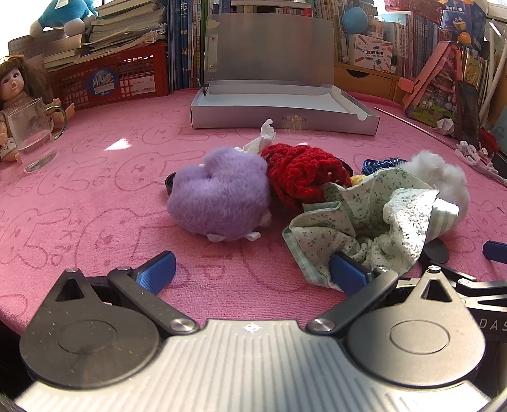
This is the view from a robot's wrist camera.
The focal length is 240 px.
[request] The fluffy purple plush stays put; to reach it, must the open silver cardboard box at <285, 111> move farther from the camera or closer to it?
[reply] Closer
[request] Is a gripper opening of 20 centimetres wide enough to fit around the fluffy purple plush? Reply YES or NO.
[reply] YES
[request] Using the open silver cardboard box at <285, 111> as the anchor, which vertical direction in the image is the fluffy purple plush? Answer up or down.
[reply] Down
